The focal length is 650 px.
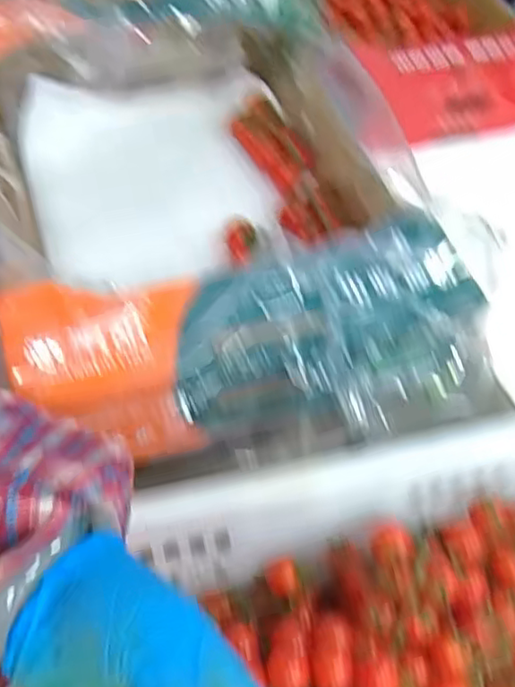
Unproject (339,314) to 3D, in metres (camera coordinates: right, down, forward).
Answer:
(0.048, -0.017, 0.393)

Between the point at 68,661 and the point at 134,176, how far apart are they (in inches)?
17.45

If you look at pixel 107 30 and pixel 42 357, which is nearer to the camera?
pixel 42 357

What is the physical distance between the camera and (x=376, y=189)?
509 millimetres

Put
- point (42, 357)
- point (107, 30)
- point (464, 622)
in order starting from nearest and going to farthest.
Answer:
point (42, 357), point (464, 622), point (107, 30)

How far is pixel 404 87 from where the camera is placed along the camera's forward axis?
756 mm

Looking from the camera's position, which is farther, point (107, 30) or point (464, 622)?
point (107, 30)

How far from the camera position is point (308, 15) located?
22.47 inches

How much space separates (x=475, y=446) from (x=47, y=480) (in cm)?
29.2

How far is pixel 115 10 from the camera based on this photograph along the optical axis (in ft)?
1.815

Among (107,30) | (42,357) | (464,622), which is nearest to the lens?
(42,357)

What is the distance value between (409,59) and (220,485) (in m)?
0.579

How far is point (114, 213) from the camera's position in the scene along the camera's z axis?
575 mm

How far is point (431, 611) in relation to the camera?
39.6cm

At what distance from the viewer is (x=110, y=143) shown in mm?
589

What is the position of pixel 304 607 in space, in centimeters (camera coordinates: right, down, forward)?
(3.1, 17.2, 41.9)

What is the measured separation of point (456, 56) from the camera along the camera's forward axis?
2.505ft

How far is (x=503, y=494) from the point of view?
449 mm

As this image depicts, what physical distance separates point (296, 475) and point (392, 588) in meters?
0.092

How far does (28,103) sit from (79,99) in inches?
2.17

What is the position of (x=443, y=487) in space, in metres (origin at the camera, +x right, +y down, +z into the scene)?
(0.123, 0.096, 0.434)

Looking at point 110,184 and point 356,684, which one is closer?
point 356,684

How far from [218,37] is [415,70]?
285mm
